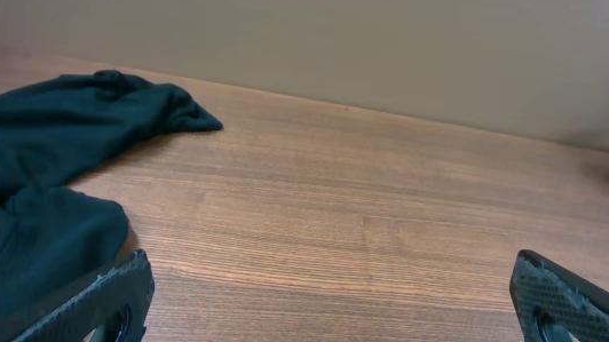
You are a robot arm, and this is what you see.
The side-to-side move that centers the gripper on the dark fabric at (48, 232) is two hundred seven millimetres to the left.
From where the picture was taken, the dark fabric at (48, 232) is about two hundred sixty-six millimetres away.
